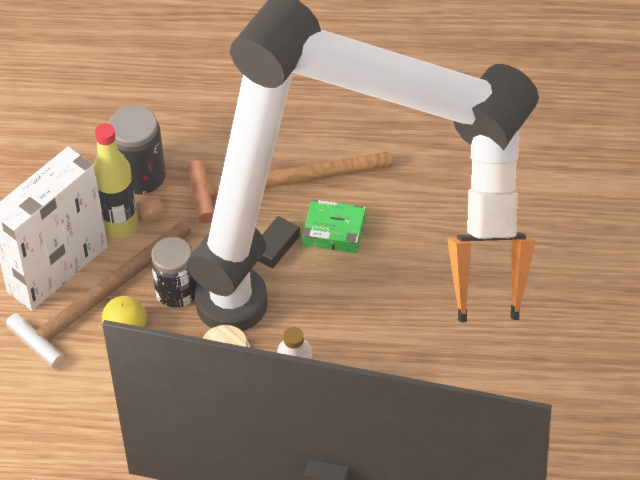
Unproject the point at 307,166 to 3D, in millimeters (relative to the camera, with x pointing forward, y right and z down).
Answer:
(3960, -20, -118)

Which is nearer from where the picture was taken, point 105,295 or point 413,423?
point 413,423

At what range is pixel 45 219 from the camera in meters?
3.721

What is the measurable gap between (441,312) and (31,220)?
646mm

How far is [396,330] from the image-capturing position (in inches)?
149.15

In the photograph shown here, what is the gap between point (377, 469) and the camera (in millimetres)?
3301

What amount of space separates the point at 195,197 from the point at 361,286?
0.313 meters

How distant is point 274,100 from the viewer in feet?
10.880

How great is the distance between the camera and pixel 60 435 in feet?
12.115

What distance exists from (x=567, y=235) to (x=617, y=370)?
26.6cm

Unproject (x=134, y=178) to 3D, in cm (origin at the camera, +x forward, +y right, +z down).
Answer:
(392.8, -29.6, -9.8)

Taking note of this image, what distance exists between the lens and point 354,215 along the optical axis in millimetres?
3892

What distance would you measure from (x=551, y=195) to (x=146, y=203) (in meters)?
0.646

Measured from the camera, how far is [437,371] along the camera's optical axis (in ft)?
12.269

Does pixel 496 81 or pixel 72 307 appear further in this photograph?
pixel 72 307

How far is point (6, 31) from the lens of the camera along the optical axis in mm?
4195

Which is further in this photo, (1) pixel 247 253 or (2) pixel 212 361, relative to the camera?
(1) pixel 247 253
